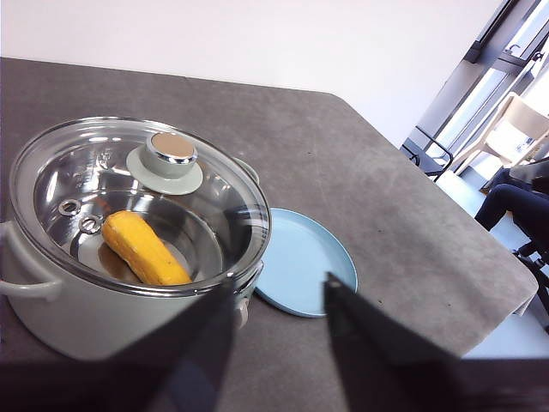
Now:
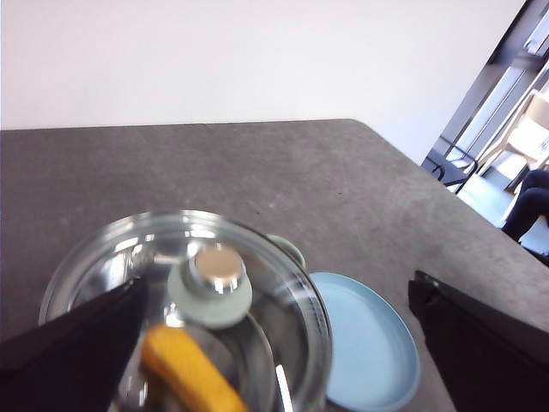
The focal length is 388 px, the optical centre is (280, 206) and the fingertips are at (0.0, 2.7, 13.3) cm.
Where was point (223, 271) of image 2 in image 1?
[177, 154]
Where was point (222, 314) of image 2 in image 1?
[173, 187]
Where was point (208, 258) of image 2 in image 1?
[164, 140]
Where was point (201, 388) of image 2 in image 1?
[151, 258]
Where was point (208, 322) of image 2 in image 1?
[159, 192]
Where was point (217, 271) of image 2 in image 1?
[172, 152]
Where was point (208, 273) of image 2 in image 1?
[164, 151]
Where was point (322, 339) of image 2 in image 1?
[263, 231]
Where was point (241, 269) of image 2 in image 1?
[193, 153]
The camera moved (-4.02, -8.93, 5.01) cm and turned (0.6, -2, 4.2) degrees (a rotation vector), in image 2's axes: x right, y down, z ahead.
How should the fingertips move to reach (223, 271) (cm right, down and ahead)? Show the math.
Match in image 1: (177, 154)
Lens distortion: small
Without the rotation = (177, 154) rotated by (-0.6, 2, -4.2) degrees = (188, 166)
Disparity in y = 166 - 271 = -105 px
Pixels from centre = 166 - 206 = -40 px
Depth = (focal length * move down - pixels from centre * move ahead) / disparity = (388 * (-8.93) - (-40) * 5.01) / (-105) = (-3464.84 - (-200.4)) / (-105) = -3264.44 / (-105) = 31.1 cm
Right of the camera = (x - centre x) * depth / focal length = (223 - 280) * 31.1 / 388 = -4.6 cm
Down from the camera = (y - centre y) * depth / focal length = (271 - 206) * 31.1 / 388 = 5.2 cm
Offset = (right, down, depth) - fingertips = (-4.6, 5.2, 31.1) - (0.0, 2.7, 13.3) = (-4.6, 2.5, 17.8) cm
Is that point where the fingertips would close? no
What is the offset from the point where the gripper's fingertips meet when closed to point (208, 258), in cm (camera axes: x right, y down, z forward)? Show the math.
Match in image 1: (164, 140)
Lens distortion: small
Without the rotation = (164, 140) rotated by (-0.6, 2, -4.2) degrees = (174, 153)
Disparity in y = 153 - 258 = -105 px
Pixels from centre = 153 - 206 = -53 px
Depth = (focal length * move down - pixels from centre * move ahead) / disparity = (388 * (-8.93) - (-53) * 5.01) / (-105) = (-3464.84 - (-265.53)) / (-105) = -3199.31 / (-105) = 30.5 cm
Right of the camera = (x - centre x) * depth / focal length = (208 - 280) * 30.5 / 388 = -5.7 cm
Down from the camera = (y - centre y) * depth / focal length = (258 - 206) * 30.5 / 388 = 4.1 cm
Offset = (right, down, depth) - fingertips = (-5.7, 4.1, 30.5) - (0.0, 2.7, 13.3) = (-5.7, 1.4, 17.2) cm
Is that point where the fingertips would close? no
